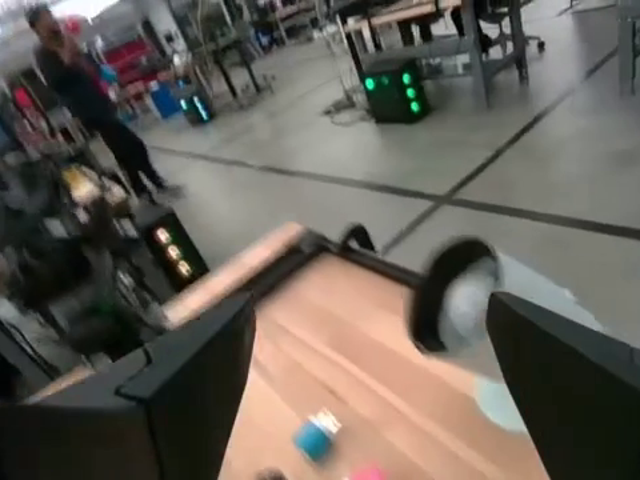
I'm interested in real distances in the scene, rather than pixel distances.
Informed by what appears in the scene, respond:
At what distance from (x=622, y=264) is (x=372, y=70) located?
100.36 inches

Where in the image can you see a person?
(79,88)

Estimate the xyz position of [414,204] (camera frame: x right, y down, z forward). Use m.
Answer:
(0.546, -0.205, 2.488)

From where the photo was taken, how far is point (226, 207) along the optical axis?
11.483 ft

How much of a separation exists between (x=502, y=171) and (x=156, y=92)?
15.292 feet

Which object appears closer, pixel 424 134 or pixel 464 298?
pixel 464 298

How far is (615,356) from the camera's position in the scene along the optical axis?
0.069 m

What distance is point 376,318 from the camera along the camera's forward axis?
622 mm

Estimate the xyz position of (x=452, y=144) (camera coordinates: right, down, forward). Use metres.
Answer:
(0.916, -0.657, 2.940)

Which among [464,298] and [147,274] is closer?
[464,298]

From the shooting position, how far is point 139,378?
65 mm

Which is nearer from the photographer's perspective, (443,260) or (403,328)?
(443,260)

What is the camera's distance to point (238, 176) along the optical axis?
4027 millimetres

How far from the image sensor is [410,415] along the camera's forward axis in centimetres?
47.3

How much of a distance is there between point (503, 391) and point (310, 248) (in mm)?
456

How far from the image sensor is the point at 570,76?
3.139 metres

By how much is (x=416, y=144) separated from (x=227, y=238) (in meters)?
1.527

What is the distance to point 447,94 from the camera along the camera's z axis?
12.586 ft
